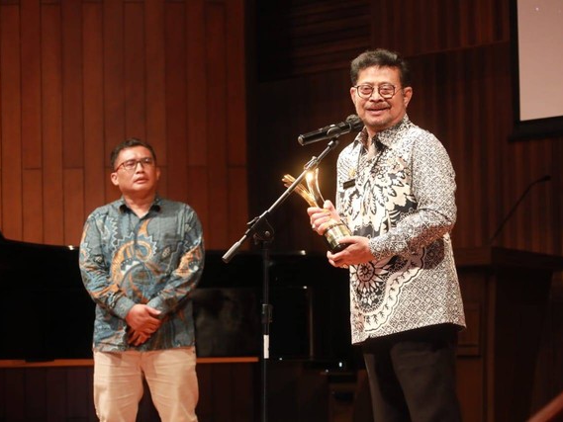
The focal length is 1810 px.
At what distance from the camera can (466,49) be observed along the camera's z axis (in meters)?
12.8

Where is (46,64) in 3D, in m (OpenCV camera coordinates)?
(-1.69, -1.05, 12.97)

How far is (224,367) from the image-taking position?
13.0 m

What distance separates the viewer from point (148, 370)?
26.8 ft

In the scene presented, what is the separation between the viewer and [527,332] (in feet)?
32.6

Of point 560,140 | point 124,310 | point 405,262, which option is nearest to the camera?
point 405,262

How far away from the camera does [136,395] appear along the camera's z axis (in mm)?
8168

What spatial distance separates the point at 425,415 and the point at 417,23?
848 cm

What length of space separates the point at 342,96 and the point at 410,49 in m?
0.93

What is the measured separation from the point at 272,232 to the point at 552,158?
5.31m

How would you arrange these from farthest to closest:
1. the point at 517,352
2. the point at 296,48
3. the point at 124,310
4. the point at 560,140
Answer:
1. the point at 296,48
2. the point at 560,140
3. the point at 517,352
4. the point at 124,310

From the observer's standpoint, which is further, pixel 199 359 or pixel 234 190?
pixel 234 190

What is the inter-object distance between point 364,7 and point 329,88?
2.24 feet

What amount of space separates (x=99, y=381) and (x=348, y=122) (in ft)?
8.67

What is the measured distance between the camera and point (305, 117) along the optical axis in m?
14.2

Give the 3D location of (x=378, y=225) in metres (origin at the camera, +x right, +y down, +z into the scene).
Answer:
(0.28, 0.04, 5.17)

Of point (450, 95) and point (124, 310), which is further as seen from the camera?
point (450, 95)

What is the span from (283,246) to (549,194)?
3035 millimetres

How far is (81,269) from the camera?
327 inches

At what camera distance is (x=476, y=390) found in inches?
357

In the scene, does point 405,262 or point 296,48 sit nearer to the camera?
point 405,262

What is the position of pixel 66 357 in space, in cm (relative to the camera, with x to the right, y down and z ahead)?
(-115, 79, 969)

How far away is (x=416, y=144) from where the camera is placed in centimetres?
518
